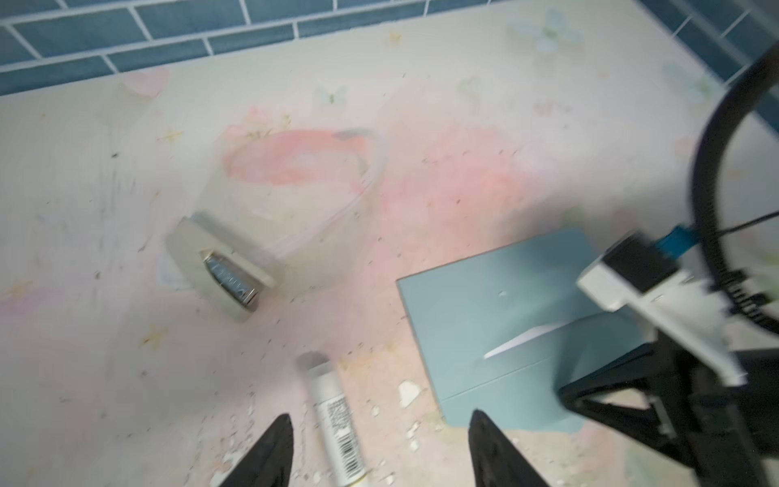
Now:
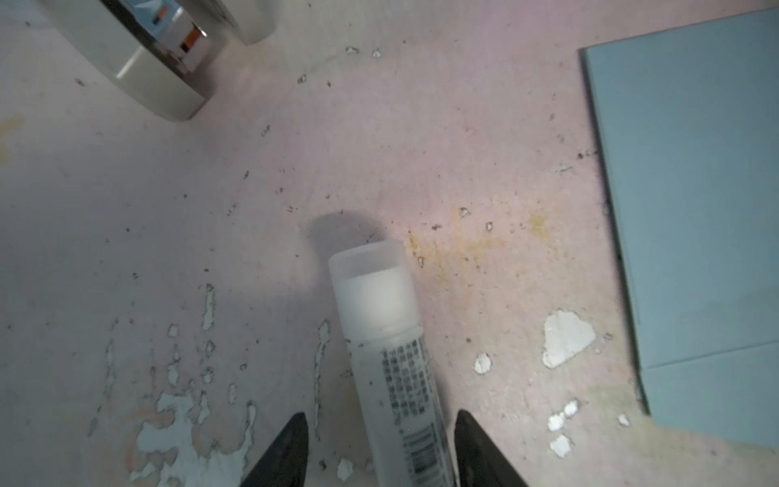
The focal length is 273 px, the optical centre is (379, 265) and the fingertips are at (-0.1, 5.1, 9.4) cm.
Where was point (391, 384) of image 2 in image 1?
[332, 417]
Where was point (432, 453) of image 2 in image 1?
[350, 445]
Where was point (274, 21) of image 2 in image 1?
[281, 281]
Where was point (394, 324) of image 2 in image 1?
[333, 393]
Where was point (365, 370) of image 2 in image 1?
[322, 413]
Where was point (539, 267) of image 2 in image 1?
[393, 363]
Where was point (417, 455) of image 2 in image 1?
[344, 445]
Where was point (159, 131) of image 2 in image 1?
[231, 327]
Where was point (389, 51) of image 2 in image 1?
[327, 286]
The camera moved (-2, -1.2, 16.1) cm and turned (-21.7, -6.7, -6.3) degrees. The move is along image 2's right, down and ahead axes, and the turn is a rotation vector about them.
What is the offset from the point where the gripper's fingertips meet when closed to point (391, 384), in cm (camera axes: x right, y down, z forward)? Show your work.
Match in image 1: (332, 417)
Lens distortion: small, but non-square pixels can throw off triangulation
Estimated depth: about 7.8 cm
Right of the camera: about 0.4 cm
Down from the camera: about 3.2 cm
Offset = (right, down, depth) - fingertips = (0.4, 3.2, 7.8) - (-0.1, 5.1, 9.4) = (0.5, -1.9, -1.6) cm
Between the fingers? no
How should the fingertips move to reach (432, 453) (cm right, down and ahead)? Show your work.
Match in image 1: (350, 445)
Lens distortion: small, but non-square pixels can throw off triangulation
Estimated depth: about 8.0 cm
Right of the camera: about 1.6 cm
Down from the camera: about 5.1 cm
Offset = (right, down, depth) - fingertips = (1.6, 5.1, 8.0) - (-0.1, 5.1, 9.4) = (1.7, 0.0, -1.4) cm
Between the fingers? yes
